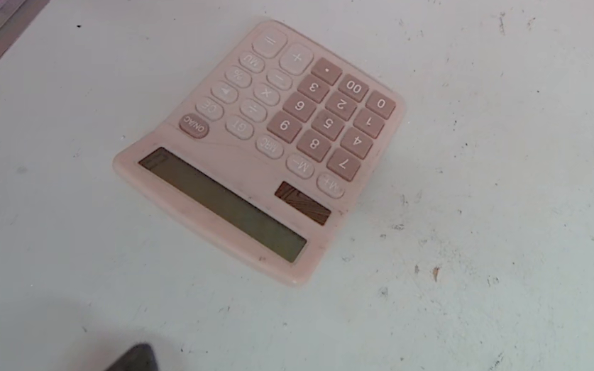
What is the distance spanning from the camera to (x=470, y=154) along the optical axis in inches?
12.74

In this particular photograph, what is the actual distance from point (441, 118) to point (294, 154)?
0.375 feet

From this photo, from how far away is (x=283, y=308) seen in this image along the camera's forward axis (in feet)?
0.967

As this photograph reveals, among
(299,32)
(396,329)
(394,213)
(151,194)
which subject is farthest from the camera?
(299,32)

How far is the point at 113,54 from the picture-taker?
0.340 metres

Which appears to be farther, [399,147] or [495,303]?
[399,147]

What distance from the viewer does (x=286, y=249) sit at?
266 mm

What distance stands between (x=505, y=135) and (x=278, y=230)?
0.587 ft

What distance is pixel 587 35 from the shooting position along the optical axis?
35.7cm

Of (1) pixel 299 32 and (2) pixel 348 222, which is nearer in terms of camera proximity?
(2) pixel 348 222

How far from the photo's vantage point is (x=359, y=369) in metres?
0.285

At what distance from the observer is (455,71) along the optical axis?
0.343 metres

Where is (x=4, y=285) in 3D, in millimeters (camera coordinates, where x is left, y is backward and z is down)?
(149, -298, 45)

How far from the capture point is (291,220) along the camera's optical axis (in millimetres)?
279

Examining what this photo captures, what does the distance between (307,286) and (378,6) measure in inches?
8.04

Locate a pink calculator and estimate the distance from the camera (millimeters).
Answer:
(266,148), 295 millimeters

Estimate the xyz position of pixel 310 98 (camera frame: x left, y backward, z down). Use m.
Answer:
(-0.011, -0.313, -0.054)

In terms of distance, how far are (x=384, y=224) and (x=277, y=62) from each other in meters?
0.123
